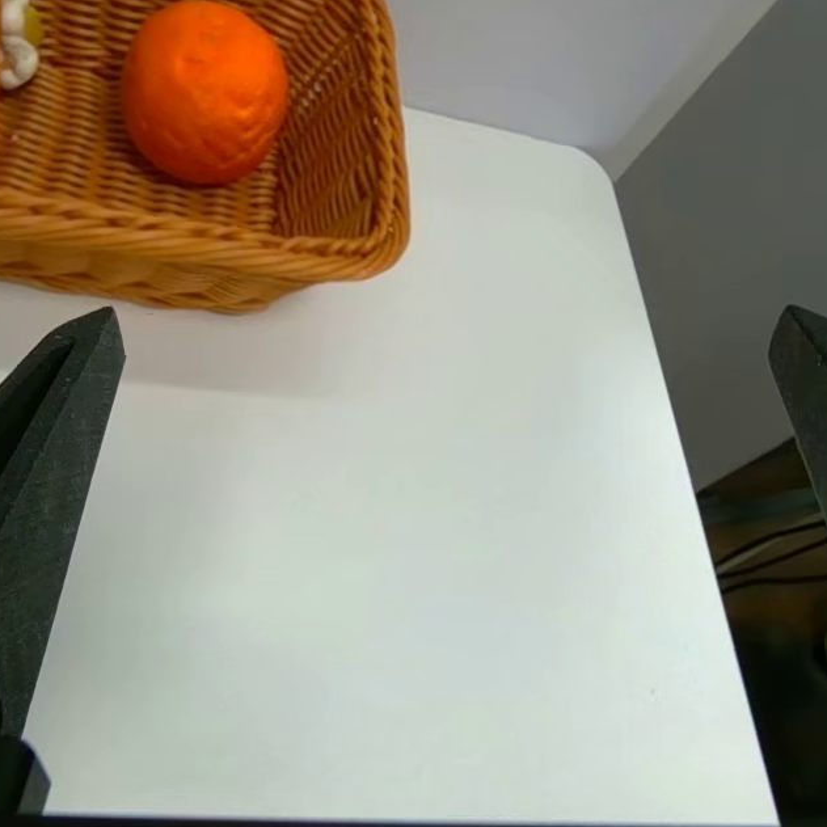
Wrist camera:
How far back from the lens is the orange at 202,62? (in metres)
About 0.354 metres.
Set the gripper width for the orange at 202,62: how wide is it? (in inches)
About 2.8 inches.
